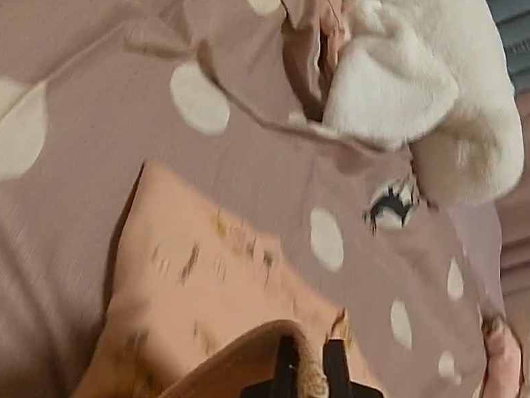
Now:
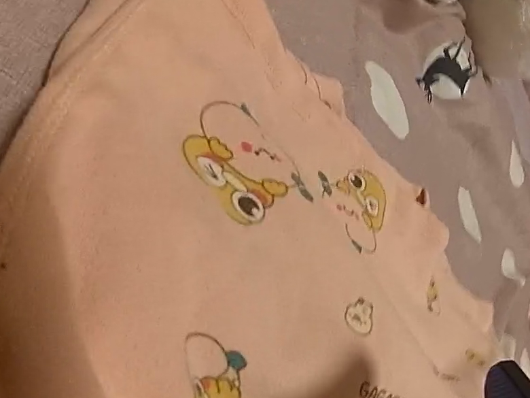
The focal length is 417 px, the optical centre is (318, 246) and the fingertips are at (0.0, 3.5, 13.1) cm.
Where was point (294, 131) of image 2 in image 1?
[230, 284]
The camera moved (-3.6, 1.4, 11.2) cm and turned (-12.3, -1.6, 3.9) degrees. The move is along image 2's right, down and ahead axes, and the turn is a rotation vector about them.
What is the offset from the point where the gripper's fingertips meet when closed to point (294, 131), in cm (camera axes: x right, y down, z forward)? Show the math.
In image 1: (230, 284)
Lens distortion: small
Corrected for the turn = (230, 284) rotated by (12.3, 1.6, -3.9) degrees = (242, 200)
Shift in y = 200 - 131 = 69 px
Pixels from centre = 200 - 246 = -46 px
Depth = (focal length * move down - pixels from centre * move ahead) / shift = (417 * 1.4 - (-46) * 11.2) / 69 = (583.8 - (-515.2)) / 69 = 1099 / 69 = 15.9 cm
Right of the camera = (x - centre x) * depth / focal length = (294 - 318) * 15.9 / 417 = -0.9 cm
Down from the camera = (y - centre y) * depth / focal length = (131 - 246) * 15.9 / 417 = -4.4 cm
Offset = (right, down, depth) - fingertips = (-0.9, -4.4, 15.9) - (0.0, 3.5, 13.1) = (-0.9, -7.9, 2.8) cm
Would closing now pinch that exact spot? no
